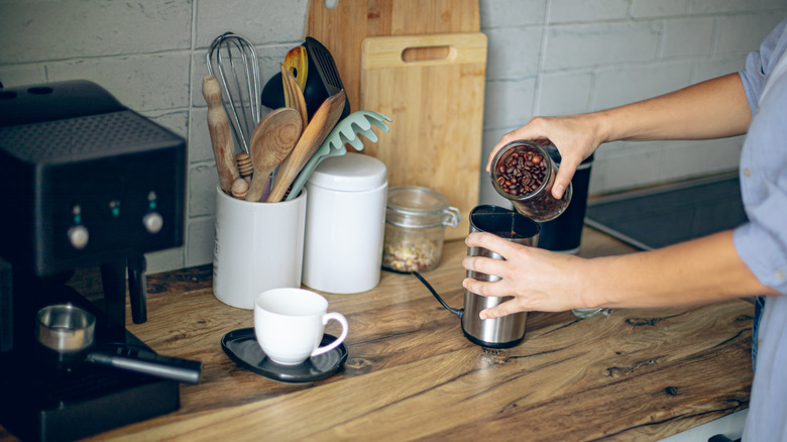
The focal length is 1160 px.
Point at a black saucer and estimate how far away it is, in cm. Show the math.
Position in the image: (275, 371)
Edges: (221, 347), (340, 367)
Size in the image = √((340 - 221)² + (367 - 347)²) = 121 px
Actual size ≈ 13.6 cm
Distance = focal length × actual size / size in the image = 1160 × 13.6 / 121 = 130.4 cm
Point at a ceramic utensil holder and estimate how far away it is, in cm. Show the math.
Position in the image: (256, 247)
Edges: (229, 304), (303, 191)
Size in the image = √((303 - 229)² + (304 - 191)²) = 135 px
Actual size ≈ 16.5 cm
Distance = focal length × actual size / size in the image = 1160 × 16.5 / 135 = 141.8 cm
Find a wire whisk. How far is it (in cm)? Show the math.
Position in the image: (237, 83)
Edges: (227, 32), (248, 152)
Size in the image = √((248 - 227)² + (152 - 32)²) = 122 px
Actual size ≈ 15.6 cm
Distance = focal length × actual size / size in the image = 1160 × 15.6 / 122 = 148.3 cm
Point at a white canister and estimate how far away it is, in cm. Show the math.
Position in the image: (345, 224)
Edges: (337, 293), (353, 153)
Size in the image = √((353 - 337)² + (293 - 153)²) = 141 px
Actual size ≈ 17.9 cm
Distance = focal length × actual size / size in the image = 1160 × 17.9 / 141 = 147.3 cm
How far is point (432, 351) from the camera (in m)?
1.380
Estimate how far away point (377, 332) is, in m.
1.412
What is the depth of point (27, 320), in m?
1.180
